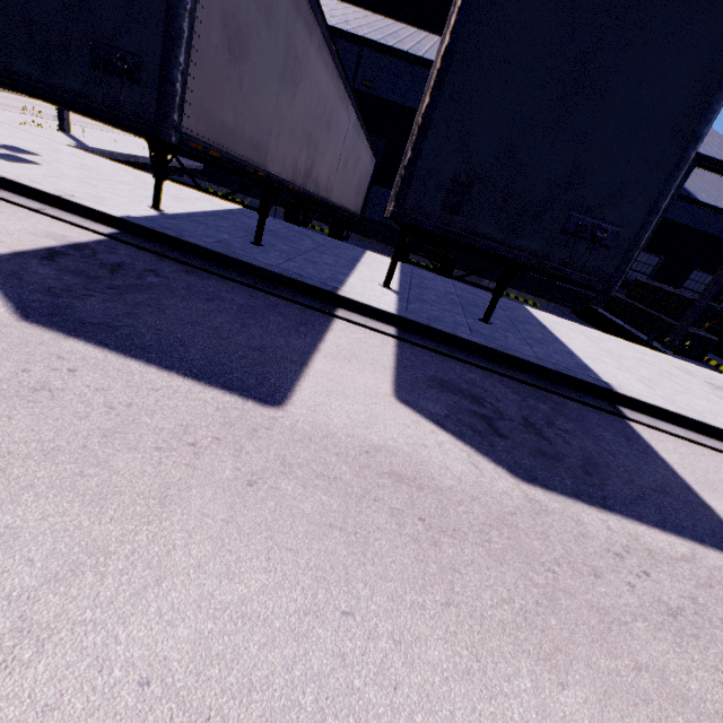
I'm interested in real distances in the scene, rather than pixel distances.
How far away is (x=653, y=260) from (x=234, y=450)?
94.7ft

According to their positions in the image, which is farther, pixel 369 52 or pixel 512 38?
pixel 369 52

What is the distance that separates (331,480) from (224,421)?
102cm

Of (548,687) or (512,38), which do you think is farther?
(512,38)

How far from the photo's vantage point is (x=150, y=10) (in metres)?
3.37

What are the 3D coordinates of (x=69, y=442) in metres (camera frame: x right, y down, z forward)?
(-1.93, 0.54, 2.39)

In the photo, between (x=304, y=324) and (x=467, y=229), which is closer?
(x=467, y=229)

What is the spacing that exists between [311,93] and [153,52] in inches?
163

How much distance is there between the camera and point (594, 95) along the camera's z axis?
132 inches

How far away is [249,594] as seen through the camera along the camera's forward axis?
1.92 metres

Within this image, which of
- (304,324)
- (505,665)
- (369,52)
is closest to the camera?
(505,665)

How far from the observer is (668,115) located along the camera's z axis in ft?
11.0

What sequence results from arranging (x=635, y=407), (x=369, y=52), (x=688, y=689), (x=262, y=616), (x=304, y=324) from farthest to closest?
1. (x=369, y=52)
2. (x=635, y=407)
3. (x=304, y=324)
4. (x=688, y=689)
5. (x=262, y=616)

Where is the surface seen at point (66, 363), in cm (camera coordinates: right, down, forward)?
(-249, 1, 304)

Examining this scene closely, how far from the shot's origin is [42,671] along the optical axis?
57.0 inches

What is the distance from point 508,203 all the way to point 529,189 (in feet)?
0.74

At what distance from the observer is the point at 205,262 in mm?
6113

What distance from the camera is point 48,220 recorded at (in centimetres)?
579

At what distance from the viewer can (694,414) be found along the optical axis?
6.30 m

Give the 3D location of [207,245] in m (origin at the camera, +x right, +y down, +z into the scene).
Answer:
(-2.66, -2.00, 6.24)

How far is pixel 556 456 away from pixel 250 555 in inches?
140

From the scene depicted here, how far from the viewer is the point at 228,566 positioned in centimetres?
201

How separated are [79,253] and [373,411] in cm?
472
